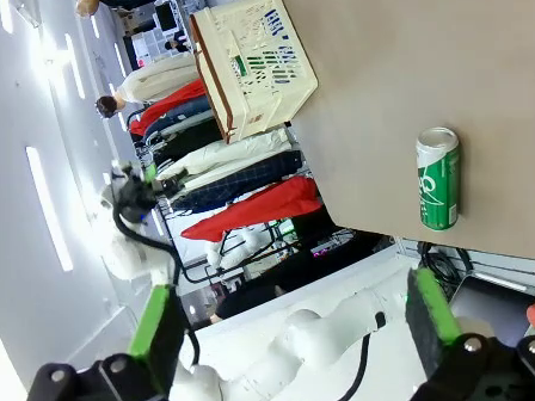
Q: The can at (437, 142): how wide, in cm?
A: Just about 5.1 cm.
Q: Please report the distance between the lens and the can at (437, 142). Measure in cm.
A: Its depth is about 52.3 cm.
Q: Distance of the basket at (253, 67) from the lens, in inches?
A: The camera is 34.6 in from the basket at (253, 67).
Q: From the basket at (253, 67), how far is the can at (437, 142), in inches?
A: Best guess: 18.9 in.
